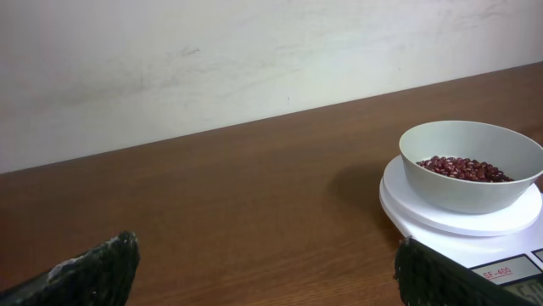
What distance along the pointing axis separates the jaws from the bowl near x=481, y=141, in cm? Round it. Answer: Looks like 21 cm.
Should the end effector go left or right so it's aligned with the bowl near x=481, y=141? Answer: My answer: right.
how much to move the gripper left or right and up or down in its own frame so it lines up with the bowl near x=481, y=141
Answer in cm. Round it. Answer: Aligning the claw with the bowl near x=481, y=141 in gripper coordinates takes 24 cm right and 5 cm down.
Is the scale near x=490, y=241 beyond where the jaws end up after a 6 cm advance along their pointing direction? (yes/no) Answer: Yes.
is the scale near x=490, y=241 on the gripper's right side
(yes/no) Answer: Yes.
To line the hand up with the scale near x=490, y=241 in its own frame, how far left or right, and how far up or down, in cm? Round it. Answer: Move the gripper 20 cm right and 11 cm down.
